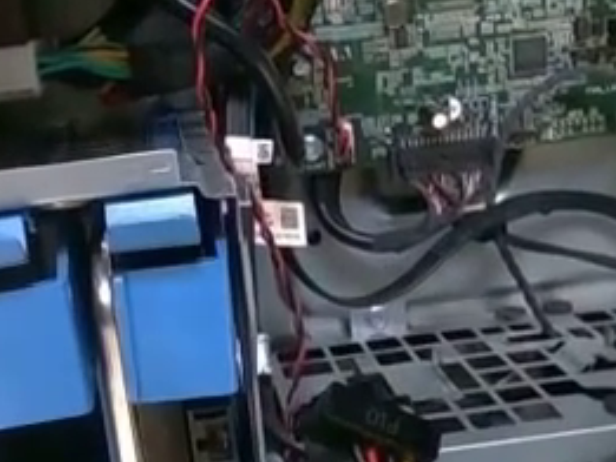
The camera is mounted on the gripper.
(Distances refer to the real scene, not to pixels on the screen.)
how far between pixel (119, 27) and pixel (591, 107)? Roughly 6.1 in in a straight line.
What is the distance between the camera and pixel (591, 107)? It's roughly 12.5 in from the lens.
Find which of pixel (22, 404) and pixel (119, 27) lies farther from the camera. Farther: pixel (119, 27)
